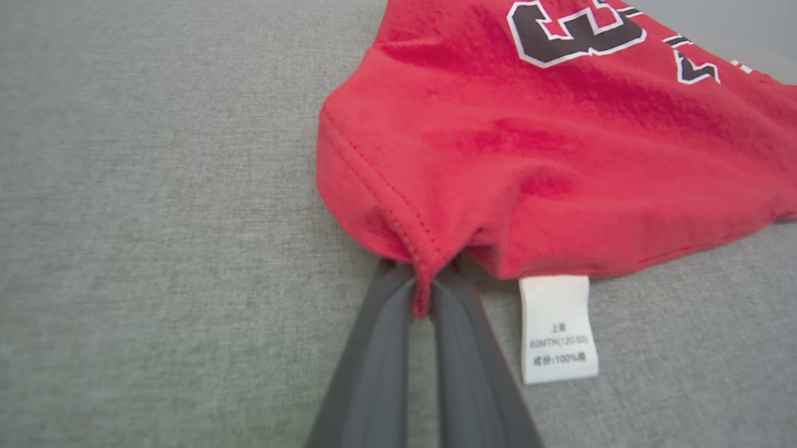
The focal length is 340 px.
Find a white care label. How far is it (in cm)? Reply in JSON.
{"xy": [557, 327], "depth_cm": 11.0}
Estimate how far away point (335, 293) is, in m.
0.11
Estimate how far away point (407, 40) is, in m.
0.18
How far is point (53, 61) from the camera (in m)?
0.16
